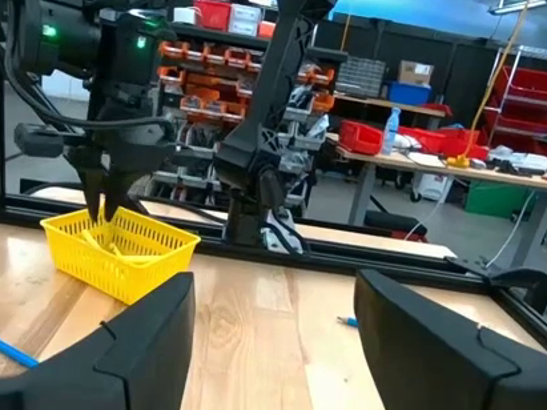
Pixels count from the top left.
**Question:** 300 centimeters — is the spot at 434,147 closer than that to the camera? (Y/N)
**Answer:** Y.

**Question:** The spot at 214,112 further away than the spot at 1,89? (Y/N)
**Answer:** Y.

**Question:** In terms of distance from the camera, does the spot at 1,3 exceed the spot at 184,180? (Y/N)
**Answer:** N.

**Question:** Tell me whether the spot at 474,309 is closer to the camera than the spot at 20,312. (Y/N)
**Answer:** N.

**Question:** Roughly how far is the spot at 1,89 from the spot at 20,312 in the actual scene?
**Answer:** 29.9 centimeters.

